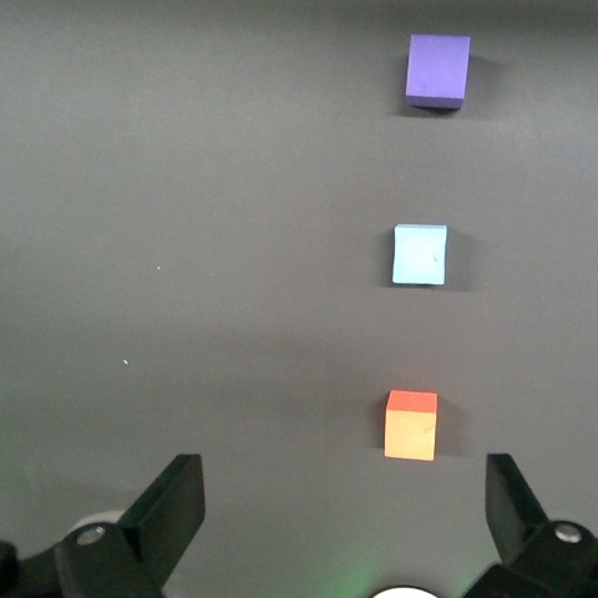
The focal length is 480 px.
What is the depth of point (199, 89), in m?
0.593
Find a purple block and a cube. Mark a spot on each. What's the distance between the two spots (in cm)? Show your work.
Purple block: at (436, 56), depth ≈ 49.4 cm
Cube: at (420, 243), depth ≈ 55.1 cm
Offset across the image ≈ 18.7 cm
Depth offset = 55.1 - 49.4 = 5.7 cm
Straight-line distance = √(offset across the image² + depth offset²) = √(18.7² + 5.7²) = 19.5 cm
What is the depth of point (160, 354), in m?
0.674
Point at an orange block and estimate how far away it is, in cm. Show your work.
Position in the image: (411, 410)
Opposite edges: (408, 458), (412, 392)
Size in the image = √((412 - 408)² + (458 - 392)²) = 66 px
Real size ≈ 8.1 cm
Distance from the camera = focal length · real size / size in the image = 480 · 8.1 / 66 = 58.9 cm
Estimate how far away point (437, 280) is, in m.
0.557
